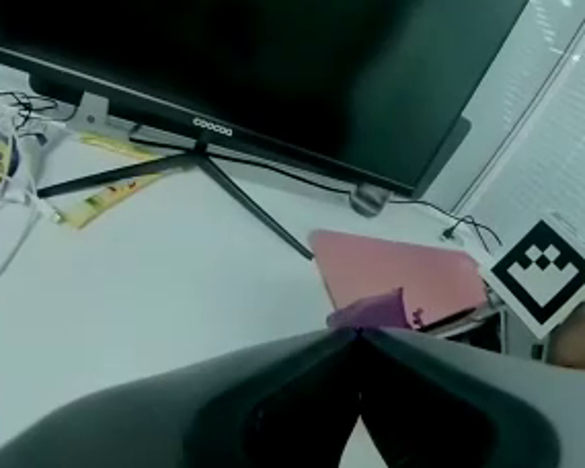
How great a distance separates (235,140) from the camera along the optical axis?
0.346m

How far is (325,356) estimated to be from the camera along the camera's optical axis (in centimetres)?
9.3

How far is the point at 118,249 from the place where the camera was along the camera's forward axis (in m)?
0.300

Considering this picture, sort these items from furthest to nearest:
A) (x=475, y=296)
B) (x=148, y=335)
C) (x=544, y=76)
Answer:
(x=544, y=76), (x=475, y=296), (x=148, y=335)

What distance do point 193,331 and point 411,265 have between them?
371 mm

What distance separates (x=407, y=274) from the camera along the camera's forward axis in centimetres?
48.6

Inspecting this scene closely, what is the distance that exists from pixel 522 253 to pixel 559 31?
0.813 m

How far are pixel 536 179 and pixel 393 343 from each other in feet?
2.817

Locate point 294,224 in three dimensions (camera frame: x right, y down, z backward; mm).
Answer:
(3, -13, -464)

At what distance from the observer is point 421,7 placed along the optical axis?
0.883 feet

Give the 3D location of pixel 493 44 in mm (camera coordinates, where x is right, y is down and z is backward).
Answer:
(266, -253, -308)

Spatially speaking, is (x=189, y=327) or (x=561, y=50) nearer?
(x=189, y=327)

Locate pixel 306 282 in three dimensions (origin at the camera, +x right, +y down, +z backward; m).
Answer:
(0.017, 0.059, -0.384)

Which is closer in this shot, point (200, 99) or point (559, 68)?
point (200, 99)

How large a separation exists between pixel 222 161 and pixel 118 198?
20.1cm

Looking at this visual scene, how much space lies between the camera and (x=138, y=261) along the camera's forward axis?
30.3 centimetres

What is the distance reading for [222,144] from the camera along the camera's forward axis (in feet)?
1.677

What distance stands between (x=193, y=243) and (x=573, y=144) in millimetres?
881

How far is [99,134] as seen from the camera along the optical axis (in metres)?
0.389

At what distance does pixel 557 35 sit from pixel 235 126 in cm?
85.0

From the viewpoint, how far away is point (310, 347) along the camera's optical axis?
95 millimetres

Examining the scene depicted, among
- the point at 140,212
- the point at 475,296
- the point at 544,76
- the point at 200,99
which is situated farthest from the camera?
the point at 544,76

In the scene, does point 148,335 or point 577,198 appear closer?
point 148,335
